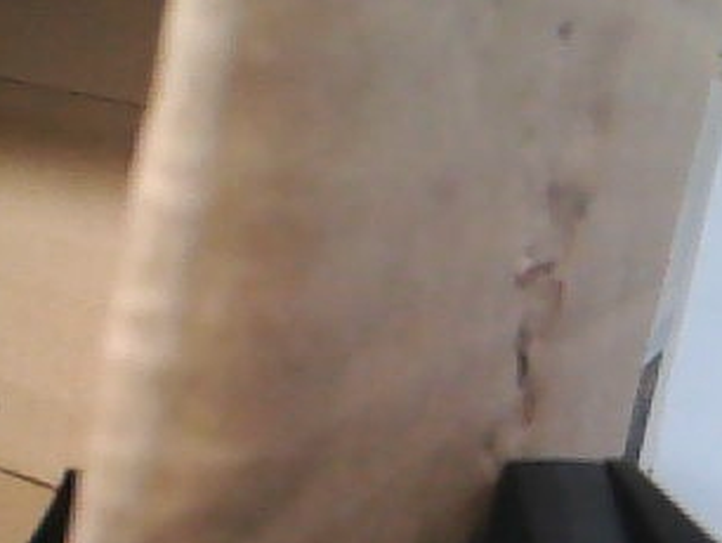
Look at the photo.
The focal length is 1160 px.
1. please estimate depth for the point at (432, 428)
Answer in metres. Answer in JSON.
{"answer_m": 0.094}
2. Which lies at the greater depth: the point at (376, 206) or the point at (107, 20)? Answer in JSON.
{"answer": "point at (107, 20)"}
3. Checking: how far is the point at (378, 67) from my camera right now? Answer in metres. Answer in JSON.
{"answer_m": 0.074}
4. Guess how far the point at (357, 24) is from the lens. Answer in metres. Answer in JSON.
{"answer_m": 0.070}
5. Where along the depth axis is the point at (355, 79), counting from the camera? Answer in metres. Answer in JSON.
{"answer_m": 0.071}
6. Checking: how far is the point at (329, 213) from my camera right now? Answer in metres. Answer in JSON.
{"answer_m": 0.071}
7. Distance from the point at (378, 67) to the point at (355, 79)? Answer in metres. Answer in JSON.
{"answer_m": 0.003}
